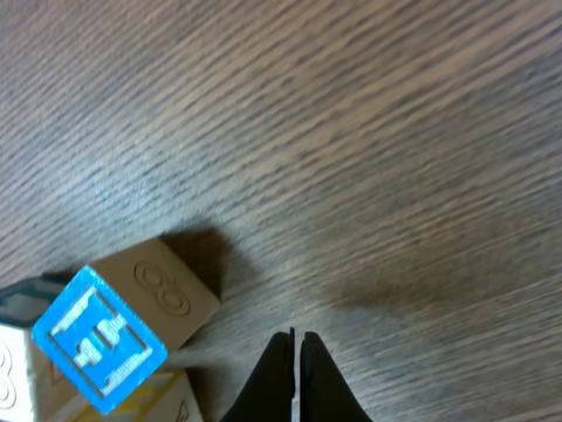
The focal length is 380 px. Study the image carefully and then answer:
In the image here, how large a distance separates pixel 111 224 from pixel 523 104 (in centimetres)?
12.1

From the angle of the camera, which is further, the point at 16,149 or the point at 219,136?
the point at 16,149

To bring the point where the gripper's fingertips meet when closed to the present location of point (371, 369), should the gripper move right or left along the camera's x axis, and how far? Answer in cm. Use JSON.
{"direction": "right", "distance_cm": 2.3}

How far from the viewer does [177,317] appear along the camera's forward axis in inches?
3.93

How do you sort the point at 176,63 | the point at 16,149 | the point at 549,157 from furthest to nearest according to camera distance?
the point at 16,149 → the point at 176,63 → the point at 549,157

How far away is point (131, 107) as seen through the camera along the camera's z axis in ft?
0.376

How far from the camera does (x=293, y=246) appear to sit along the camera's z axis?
108 mm

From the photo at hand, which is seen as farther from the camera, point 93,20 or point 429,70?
point 93,20

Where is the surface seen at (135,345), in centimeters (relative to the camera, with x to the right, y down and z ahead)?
(-3.5, 3.2, 9.2)

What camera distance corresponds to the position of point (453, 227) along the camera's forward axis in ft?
0.312

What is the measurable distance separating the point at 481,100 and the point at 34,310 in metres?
0.132

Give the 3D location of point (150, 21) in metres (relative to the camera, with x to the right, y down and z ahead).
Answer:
(-0.037, -0.053, 0.108)

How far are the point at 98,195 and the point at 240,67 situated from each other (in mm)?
61

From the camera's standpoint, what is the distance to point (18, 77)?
0.407 ft

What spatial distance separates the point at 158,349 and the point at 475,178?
0.087 meters

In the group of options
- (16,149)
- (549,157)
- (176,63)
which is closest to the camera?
(549,157)

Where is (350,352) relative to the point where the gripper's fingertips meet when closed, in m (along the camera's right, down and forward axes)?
(0.017, 0.006, 0.014)

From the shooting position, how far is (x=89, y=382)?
0.098 meters

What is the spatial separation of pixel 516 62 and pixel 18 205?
156 mm

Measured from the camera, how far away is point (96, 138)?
0.120m

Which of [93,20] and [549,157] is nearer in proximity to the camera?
[549,157]

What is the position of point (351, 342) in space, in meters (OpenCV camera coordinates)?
(0.020, 0.038, 0.108)

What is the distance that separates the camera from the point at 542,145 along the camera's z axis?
0.283ft

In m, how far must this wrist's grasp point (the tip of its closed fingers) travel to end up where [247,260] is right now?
0.030

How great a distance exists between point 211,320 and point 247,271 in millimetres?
21

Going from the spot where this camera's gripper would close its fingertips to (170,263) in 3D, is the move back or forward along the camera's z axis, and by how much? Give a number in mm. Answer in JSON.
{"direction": "forward", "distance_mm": 19}

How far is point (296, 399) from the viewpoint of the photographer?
0.116 m
